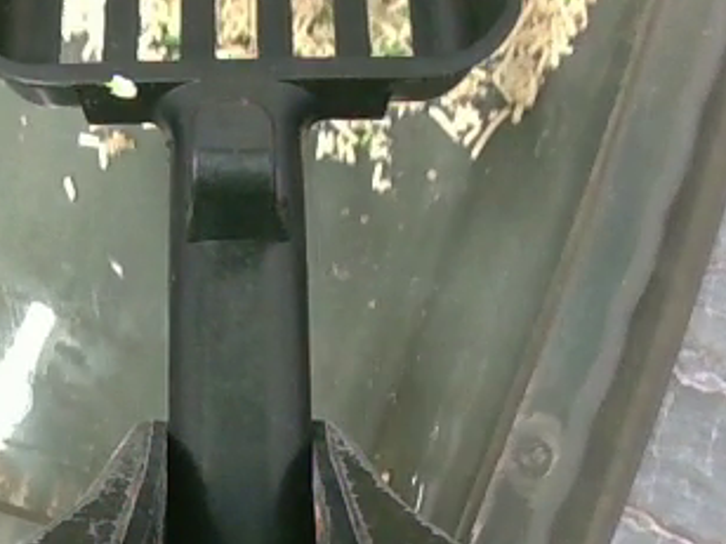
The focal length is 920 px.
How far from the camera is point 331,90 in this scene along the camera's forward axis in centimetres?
16.0

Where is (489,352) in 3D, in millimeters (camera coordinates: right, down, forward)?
(31, 21, 238)

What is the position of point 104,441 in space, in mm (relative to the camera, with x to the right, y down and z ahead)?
(-66, 43, 227)

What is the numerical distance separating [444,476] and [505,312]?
0.045 m

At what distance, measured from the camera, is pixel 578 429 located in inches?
6.74

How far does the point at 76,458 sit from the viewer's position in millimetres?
226

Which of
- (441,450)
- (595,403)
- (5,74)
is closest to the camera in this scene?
(5,74)

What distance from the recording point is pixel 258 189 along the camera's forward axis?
13.5 centimetres

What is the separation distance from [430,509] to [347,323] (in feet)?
0.168

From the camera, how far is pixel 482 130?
0.832 feet

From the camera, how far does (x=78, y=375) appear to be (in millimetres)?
230

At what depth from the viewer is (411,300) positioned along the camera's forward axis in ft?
0.796

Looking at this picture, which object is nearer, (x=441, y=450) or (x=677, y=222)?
(x=677, y=222)

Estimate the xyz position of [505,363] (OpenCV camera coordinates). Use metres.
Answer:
(0.035, 0.023, 0.237)

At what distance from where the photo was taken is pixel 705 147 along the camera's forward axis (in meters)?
0.179

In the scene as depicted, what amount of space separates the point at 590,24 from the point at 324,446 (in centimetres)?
16.8

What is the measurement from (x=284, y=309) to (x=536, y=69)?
0.145 m

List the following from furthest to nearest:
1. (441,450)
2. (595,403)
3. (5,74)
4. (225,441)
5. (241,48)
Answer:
(441,450), (241,48), (595,403), (5,74), (225,441)

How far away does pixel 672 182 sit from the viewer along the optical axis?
18.0cm

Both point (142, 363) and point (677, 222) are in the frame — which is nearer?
point (677, 222)

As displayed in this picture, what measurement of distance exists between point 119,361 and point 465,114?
0.113m

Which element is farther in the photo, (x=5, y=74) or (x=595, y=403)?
(x=595, y=403)

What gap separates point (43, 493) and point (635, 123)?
161mm
